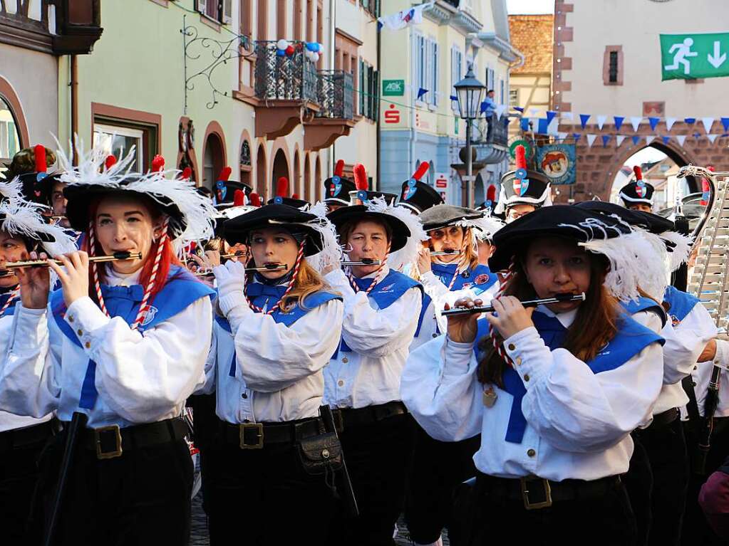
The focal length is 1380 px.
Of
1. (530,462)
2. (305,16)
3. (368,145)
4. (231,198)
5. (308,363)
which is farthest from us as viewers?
(368,145)

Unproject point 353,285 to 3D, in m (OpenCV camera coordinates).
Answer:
(-0.07, 0.07, 8.06)

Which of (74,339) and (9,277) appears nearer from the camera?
(74,339)

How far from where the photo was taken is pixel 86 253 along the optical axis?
5.23 meters

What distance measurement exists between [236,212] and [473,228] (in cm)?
192

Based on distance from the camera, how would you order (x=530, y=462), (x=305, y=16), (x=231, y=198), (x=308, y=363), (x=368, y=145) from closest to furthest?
(x=530, y=462)
(x=308, y=363)
(x=231, y=198)
(x=305, y=16)
(x=368, y=145)

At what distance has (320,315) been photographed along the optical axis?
664 centimetres

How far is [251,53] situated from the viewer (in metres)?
24.7

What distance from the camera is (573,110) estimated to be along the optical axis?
46.9 m

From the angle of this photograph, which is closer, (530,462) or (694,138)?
(530,462)

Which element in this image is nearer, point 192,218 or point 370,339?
point 192,218

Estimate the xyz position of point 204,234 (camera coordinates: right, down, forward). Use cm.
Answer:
(-69, -16, 591)

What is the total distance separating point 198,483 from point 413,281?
1.72 metres

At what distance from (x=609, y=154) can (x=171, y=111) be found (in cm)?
2936

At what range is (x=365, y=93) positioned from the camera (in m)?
39.2

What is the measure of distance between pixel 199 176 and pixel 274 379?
602 inches

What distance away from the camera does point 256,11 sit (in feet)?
83.2

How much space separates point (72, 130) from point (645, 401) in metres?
12.6

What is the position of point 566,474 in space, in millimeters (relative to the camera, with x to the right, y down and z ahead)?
(702, 700, 4785)

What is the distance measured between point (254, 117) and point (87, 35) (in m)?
10.0

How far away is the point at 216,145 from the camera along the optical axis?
23218mm

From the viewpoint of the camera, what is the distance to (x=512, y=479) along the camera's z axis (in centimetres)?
489

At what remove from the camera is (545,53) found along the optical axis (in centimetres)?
7538
